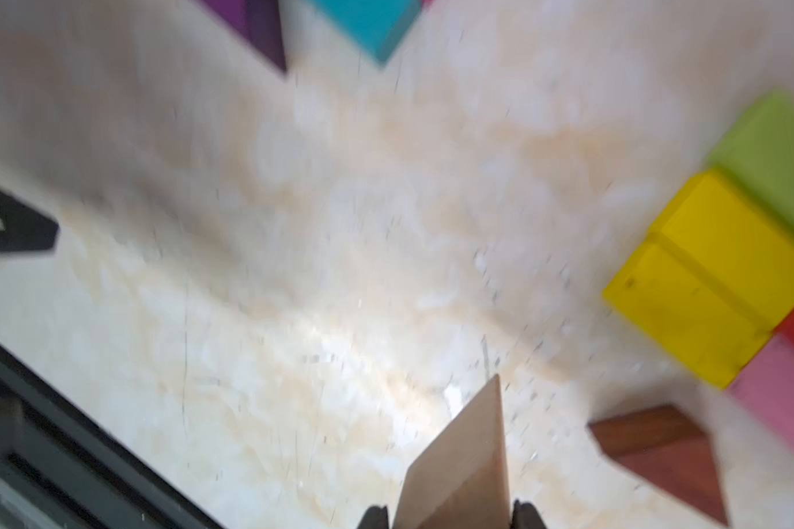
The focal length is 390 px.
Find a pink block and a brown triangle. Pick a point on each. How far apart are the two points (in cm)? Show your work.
Pink block: pixel (779, 388), depth ≈ 16.3 cm
Brown triangle: pixel (657, 443), depth ≈ 15.8 cm
Offset in the image plane ≈ 5.8 cm
Depth offset = 16.3 - 15.8 = 0.5 cm
Total distance = √(offset in the image plane² + depth offset²) = √(5.8² + 0.5²) = 5.8 cm
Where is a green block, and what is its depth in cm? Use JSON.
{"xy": [779, 155], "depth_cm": 15.0}
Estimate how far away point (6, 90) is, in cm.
19.0
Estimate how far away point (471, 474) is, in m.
0.08
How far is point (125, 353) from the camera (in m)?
0.20
